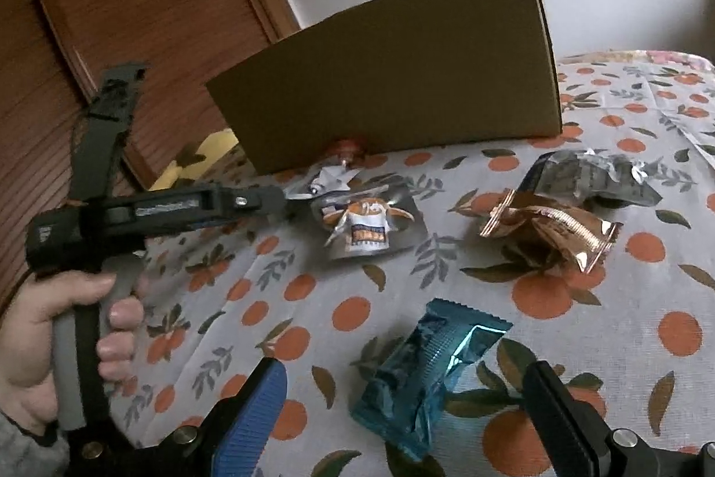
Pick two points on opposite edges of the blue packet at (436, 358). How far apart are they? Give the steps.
True size ≈ 5.9 cm
Endpoints: (384, 439), (470, 307)
Apparent size = √((470 − 384)² + (439 − 307)²) = 158 px
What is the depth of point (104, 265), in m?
0.158
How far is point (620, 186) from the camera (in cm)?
15.1
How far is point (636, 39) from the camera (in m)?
1.354
